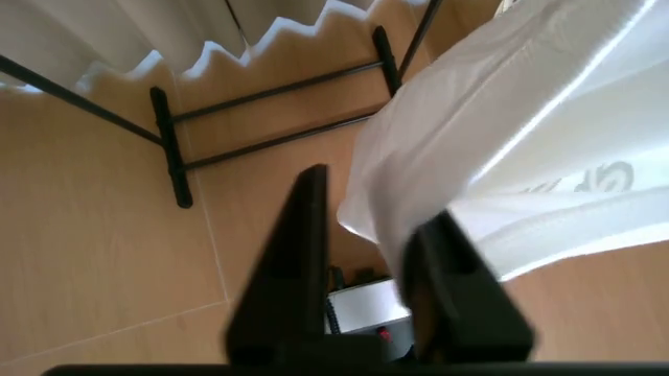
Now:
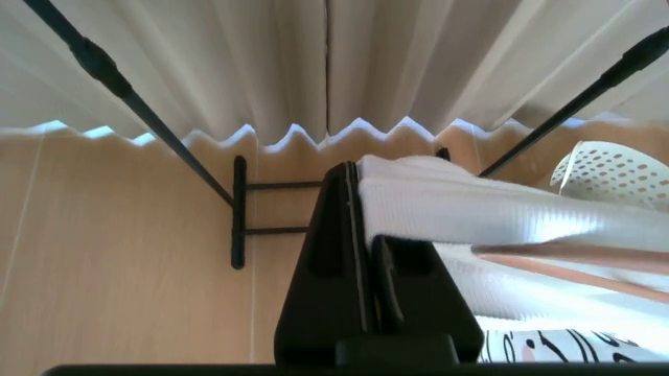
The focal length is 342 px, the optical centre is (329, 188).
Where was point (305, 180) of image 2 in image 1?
[236, 97]
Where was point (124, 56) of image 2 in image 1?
out of view
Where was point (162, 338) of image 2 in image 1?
[128, 293]
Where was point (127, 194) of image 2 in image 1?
[43, 159]
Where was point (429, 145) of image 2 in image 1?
[362, 26]
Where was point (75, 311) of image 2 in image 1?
[29, 290]
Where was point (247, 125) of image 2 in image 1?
[154, 52]
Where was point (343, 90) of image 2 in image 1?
out of view
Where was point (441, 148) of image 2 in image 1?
[376, 28]
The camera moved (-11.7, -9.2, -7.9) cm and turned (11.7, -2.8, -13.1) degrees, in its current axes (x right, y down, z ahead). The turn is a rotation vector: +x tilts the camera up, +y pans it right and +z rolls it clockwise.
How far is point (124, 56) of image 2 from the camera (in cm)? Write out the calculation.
Same point in image 1: out of view, so can't triangulate
Depth ≈ 83.8 cm
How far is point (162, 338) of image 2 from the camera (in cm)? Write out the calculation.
Same point in image 1: (128, 293)
Lens distortion: small
Without the rotation = (128, 293) rotated by (-11.7, 2.8, 13.1) degrees = (109, 320)
Parallax in x = 109 − 162 = -53 px
Pixels from centre = 109 − 329 = -220 px
Depth = (focal length × move right − pixels from centre × move ahead) / parallax = (342 × (-11.7) − (-220) × (-7.9)) / (-53) = (-4001.4 − 1738) / (-53) = -5739.4 / (-53) = 108.3 cm
